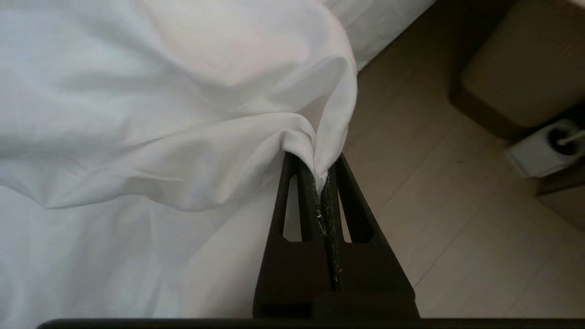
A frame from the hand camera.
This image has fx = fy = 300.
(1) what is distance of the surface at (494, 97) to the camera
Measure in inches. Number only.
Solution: 33
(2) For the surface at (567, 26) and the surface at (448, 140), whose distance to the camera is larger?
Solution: surface at (448, 140)
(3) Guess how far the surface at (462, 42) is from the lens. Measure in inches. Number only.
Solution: 38
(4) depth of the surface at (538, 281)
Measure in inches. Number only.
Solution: 32
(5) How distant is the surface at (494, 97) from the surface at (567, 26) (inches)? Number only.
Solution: 10
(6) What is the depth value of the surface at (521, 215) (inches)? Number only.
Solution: 33
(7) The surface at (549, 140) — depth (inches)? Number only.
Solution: 32
